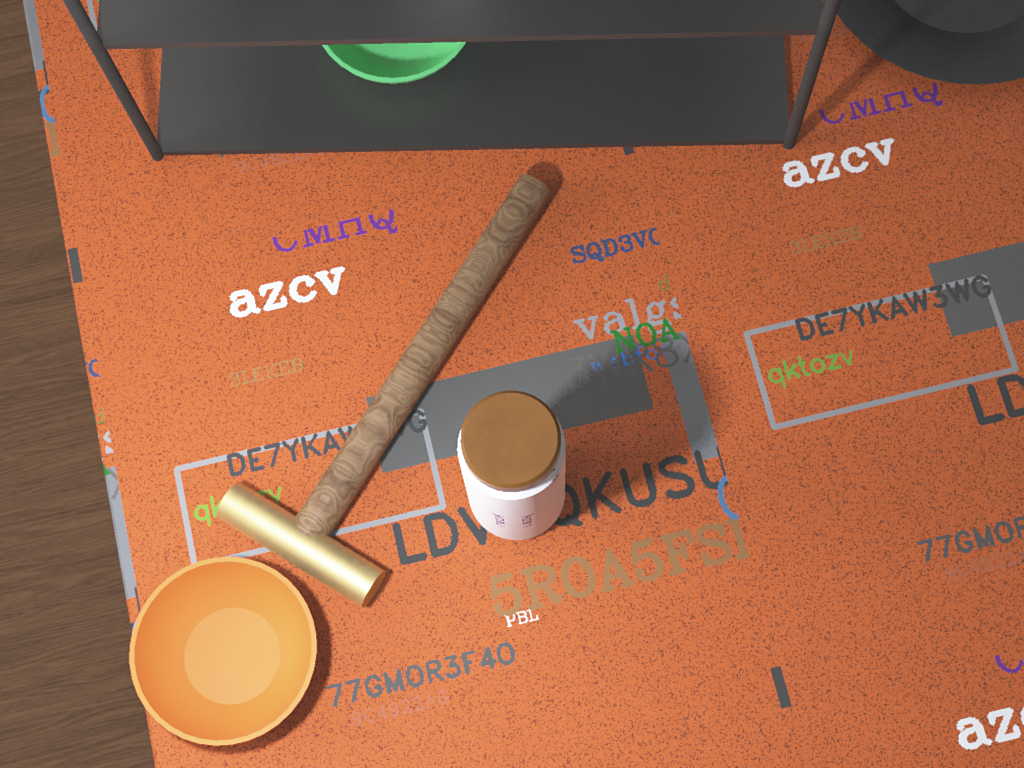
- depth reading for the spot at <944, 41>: 114.1 cm.
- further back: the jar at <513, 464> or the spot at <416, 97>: The spot at <416, 97>.
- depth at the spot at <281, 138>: 113.7 cm.
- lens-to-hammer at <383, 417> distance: 105.8 cm.
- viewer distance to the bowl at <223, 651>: 104.0 cm.
